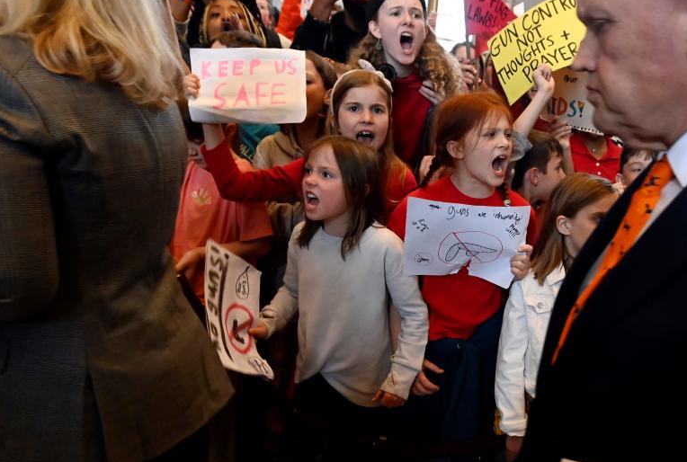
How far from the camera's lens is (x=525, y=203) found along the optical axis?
2071 mm

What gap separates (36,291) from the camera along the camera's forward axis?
42.0 inches

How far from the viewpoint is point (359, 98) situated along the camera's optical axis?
2301 mm

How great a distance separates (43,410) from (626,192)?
42.6 inches

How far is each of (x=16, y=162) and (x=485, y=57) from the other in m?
2.77

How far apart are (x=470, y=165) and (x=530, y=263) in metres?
0.36

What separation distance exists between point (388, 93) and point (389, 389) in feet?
3.57

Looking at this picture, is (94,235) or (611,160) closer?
(94,235)

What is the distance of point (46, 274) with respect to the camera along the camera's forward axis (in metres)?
1.07

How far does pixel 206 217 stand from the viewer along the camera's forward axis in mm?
2275

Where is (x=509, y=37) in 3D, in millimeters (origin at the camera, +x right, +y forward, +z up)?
(689, 2623, 804)

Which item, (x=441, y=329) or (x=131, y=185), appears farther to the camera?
(x=441, y=329)

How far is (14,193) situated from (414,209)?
1.09 metres

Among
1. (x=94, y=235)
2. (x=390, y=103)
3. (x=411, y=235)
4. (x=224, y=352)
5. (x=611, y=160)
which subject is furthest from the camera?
(x=611, y=160)

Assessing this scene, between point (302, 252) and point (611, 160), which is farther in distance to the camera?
point (611, 160)

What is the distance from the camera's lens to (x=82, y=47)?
1082 millimetres

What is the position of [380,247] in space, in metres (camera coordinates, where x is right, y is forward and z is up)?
(0.12, 1.96, -0.05)

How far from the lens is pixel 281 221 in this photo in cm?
243

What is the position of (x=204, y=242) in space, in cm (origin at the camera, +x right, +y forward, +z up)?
(-49, 226, -4)

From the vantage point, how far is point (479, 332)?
2017 mm

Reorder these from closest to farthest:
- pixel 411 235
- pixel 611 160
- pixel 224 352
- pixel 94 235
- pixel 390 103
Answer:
1. pixel 94 235
2. pixel 224 352
3. pixel 411 235
4. pixel 390 103
5. pixel 611 160

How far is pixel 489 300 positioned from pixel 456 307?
0.36 feet

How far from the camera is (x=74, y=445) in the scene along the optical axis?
3.91 ft
